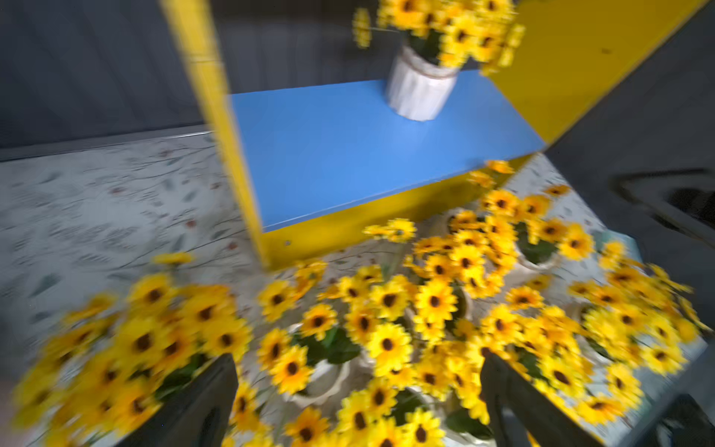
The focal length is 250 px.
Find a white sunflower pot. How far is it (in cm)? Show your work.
Location: (420, 84)
Edges: (391, 74), (446, 100)
Size in pixels = √((446 - 391)² + (100 - 74)²) = 61 px
Physical size ≈ 8.9 cm
Depth = focal length · physical size / size in pixels = 250 · 8.9 / 61 = 36.5 cm
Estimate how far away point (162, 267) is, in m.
0.358
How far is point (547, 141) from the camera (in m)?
0.439
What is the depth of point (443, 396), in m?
0.236
